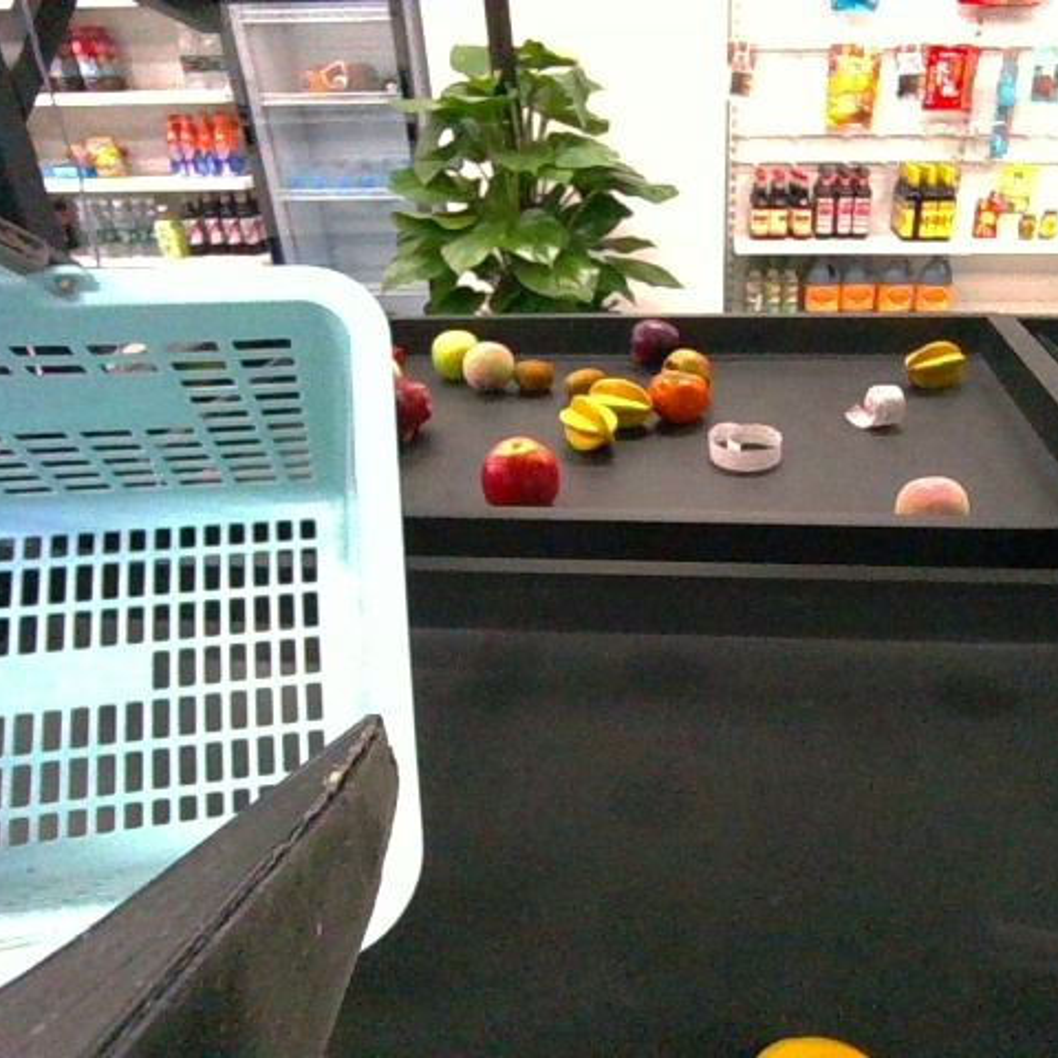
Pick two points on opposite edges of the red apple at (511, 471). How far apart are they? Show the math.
True span ≈ 9.0 cm
Opposite edges: (481, 471), (558, 471)
Span in the image = 558 - 481 = 77 px
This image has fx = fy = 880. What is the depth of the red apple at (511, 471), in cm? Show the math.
Distance = focal length · true span / span in the image = 880 · 9.0 / 77 = 102.9 cm
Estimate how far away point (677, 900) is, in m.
0.59
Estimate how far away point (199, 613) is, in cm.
49.1
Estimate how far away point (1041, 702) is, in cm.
74.1
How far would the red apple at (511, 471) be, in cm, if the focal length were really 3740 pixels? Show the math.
Distance = focal length · true span / span in the image = 3740 · 9.0 / 77 = 437.1 cm
